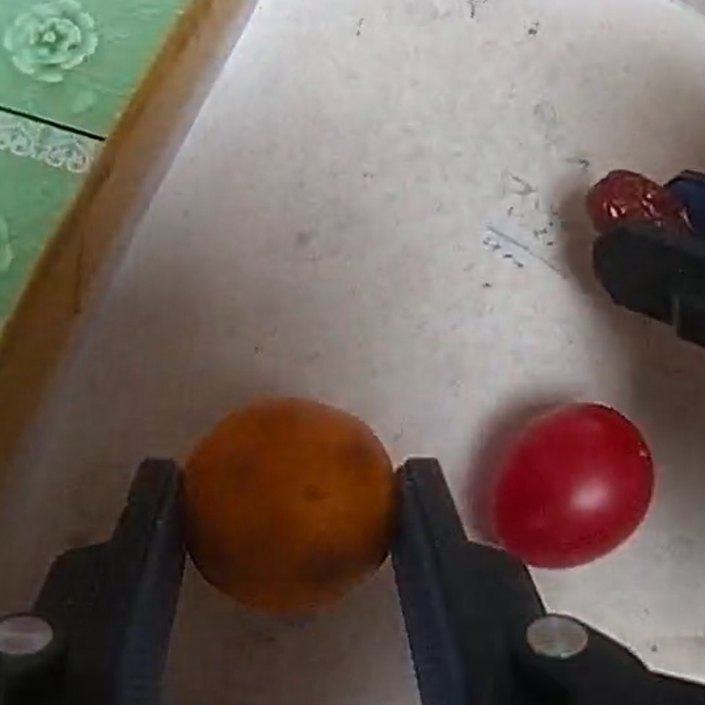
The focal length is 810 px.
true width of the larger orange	2.9 centimetres.
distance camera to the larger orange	10.5 centimetres.
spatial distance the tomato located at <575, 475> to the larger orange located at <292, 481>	5.6 centimetres.
